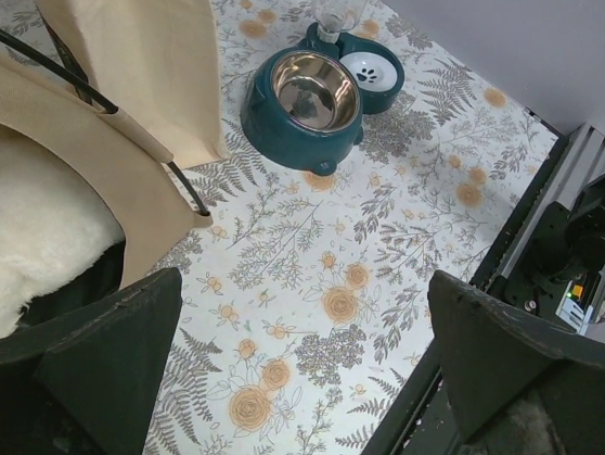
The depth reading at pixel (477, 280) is 0.543 m.
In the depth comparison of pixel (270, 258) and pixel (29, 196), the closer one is pixel (29, 196).
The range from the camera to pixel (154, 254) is 0.423 m.
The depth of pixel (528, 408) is 0.081 m.
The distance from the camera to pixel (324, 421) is 0.424 m.
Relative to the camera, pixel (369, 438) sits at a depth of 0.427 m.
